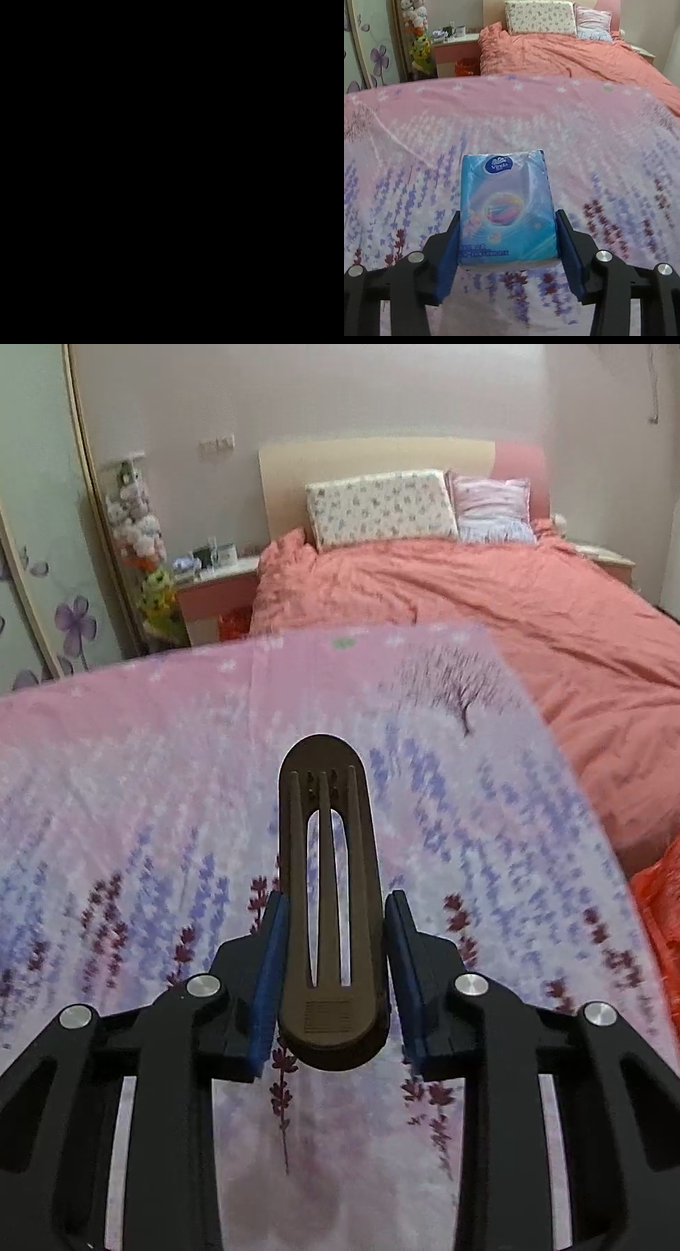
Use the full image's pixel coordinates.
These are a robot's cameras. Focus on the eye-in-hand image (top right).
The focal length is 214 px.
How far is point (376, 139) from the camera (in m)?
0.26
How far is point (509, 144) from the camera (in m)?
0.26
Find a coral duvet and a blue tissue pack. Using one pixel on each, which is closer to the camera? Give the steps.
Coral duvet: pixel (582, 56), depth ≈ 135.1 cm
Blue tissue pack: pixel (505, 205), depth ≈ 11.2 cm
Compare the depths: 11.2 < 135.1
Answer: blue tissue pack
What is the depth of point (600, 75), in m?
1.13
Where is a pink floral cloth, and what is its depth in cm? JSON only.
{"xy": [373, 154], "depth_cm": 24.3}
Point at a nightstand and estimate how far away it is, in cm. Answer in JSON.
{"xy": [456, 49], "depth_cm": 164.7}
